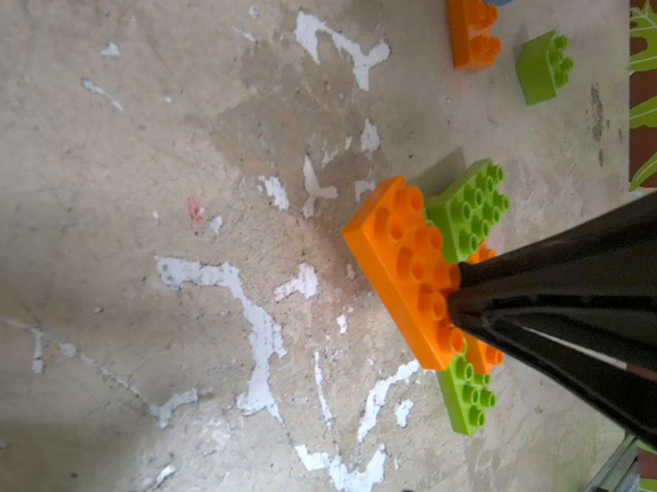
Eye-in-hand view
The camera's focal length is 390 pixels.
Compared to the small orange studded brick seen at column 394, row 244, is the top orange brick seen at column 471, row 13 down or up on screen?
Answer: Up
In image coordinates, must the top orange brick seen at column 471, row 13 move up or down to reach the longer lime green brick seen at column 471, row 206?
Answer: Down
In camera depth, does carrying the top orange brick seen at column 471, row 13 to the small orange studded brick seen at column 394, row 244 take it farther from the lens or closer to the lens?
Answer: Closer
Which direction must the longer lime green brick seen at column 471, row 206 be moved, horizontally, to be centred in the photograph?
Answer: Left
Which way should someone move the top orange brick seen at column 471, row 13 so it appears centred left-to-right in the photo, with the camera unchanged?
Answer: Left
